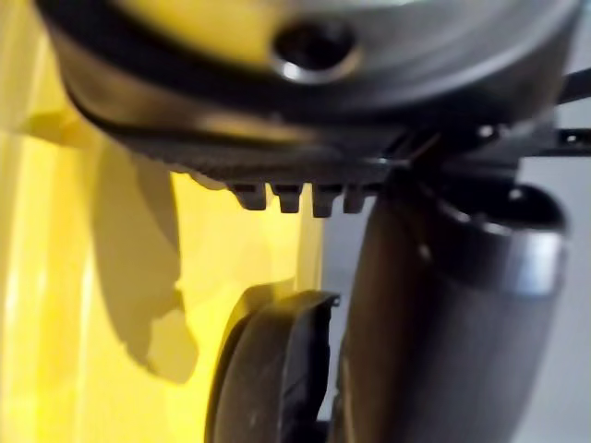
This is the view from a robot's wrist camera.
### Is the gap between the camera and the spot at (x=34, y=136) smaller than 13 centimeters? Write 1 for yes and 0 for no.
1

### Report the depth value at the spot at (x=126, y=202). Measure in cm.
10.6 centimeters

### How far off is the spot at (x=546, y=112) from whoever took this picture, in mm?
49 millimeters

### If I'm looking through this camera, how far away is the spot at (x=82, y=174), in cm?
9.1 centimeters

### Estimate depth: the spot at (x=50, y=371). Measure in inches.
3.3 inches

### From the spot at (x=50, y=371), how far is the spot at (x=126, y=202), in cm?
6.0 centimeters

